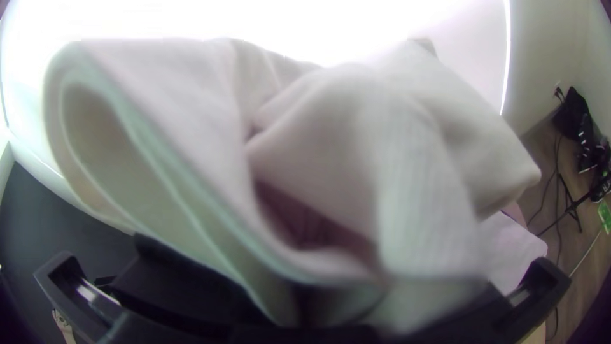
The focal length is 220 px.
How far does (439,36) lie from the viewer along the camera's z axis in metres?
0.38

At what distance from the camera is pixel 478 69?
1.452 feet

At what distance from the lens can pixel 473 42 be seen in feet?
1.26

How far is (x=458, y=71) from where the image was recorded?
0.45 meters

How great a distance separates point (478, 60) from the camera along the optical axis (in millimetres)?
424

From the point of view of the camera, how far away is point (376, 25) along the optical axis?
1.273 ft

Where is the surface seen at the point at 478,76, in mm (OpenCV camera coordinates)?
(490, -199, 452)

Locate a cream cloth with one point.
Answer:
[319,146]

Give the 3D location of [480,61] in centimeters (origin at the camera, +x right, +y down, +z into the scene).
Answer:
(48.0, -23.4, 42.6)

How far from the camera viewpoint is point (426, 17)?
0.36 meters

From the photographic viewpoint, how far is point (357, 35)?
40.3 centimetres
